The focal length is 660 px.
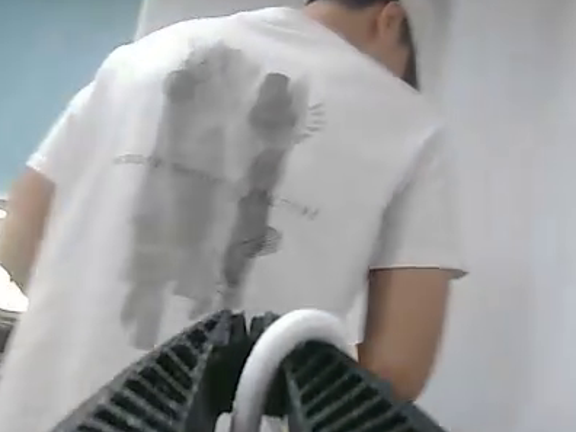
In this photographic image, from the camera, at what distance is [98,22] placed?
268.3 centimetres

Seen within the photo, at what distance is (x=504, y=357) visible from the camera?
5.263ft

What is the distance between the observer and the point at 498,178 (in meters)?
1.75

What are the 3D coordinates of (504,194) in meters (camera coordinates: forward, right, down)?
(1.729, 0.568, -0.057)

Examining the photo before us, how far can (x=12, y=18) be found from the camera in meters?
2.76

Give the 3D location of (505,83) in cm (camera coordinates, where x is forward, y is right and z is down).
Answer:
(182.0, 60.2, -36.7)

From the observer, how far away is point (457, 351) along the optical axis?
1.64 m

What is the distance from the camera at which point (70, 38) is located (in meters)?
2.68

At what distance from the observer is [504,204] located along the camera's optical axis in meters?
1.72

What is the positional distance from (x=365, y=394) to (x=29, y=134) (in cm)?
268.5

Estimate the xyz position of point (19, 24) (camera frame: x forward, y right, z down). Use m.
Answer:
(2.746, -1.115, -0.798)

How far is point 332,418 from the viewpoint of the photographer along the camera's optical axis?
0.334 feet

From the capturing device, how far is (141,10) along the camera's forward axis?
266.9cm
